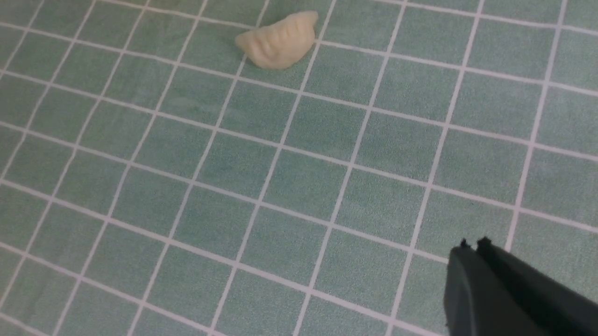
pixel (252, 175) z-depth: 11.0 inches
the cream dumpling depth from viewpoint: 10.9 inches
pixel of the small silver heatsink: No small silver heatsink visible
